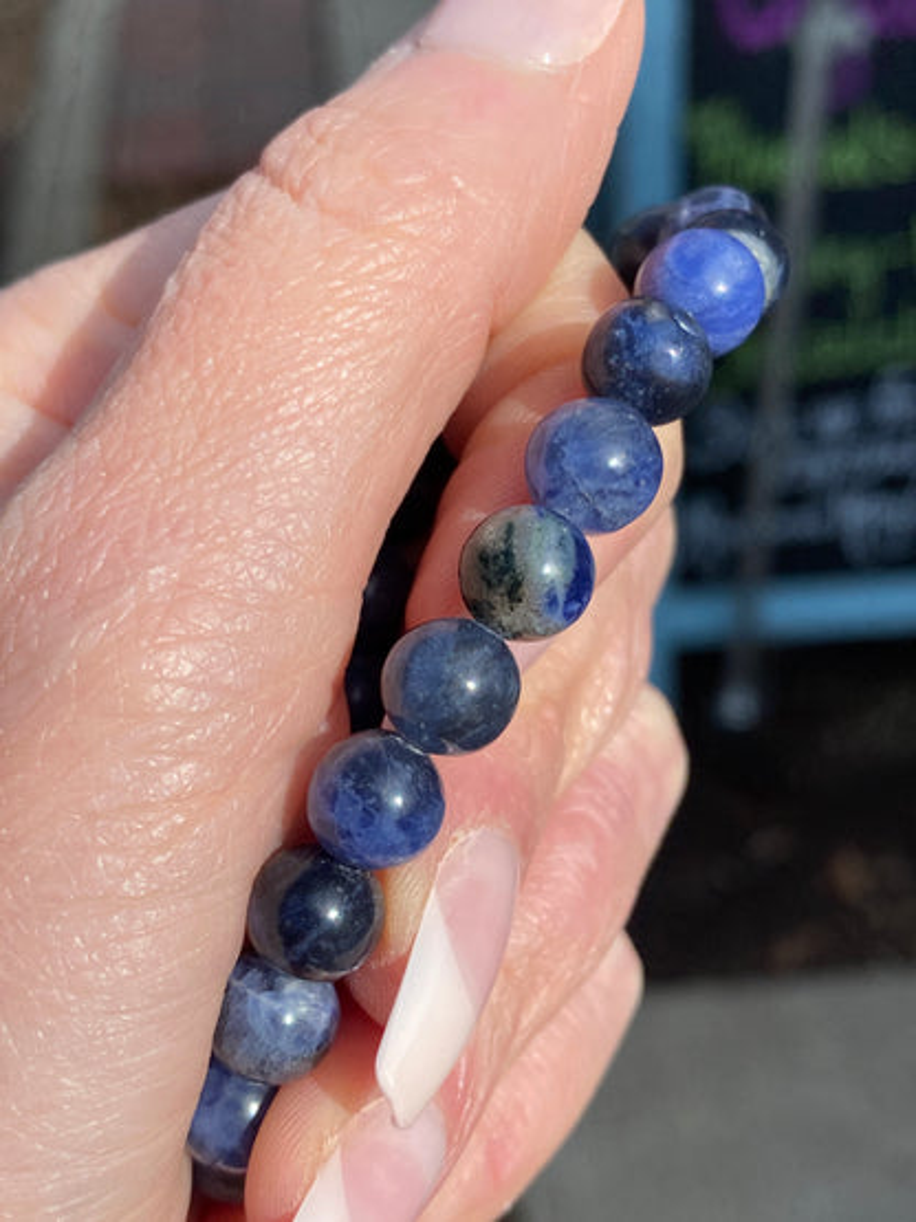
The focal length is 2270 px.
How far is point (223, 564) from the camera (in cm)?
12.9
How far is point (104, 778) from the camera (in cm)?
12.8
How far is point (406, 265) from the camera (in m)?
0.14
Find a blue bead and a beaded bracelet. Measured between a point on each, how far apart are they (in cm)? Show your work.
Blue bead: pixel (375, 800), depth ≈ 13.1 cm
Beaded bracelet: pixel (470, 663), depth ≈ 13.1 cm
Offset across the image ≈ 1.0 cm
Depth offset = 13.1 − 13.1 = 0.0 cm
Distance = √(offset across the image² + depth offset²) = √(1.0² + 0.0²) = 1.0 cm
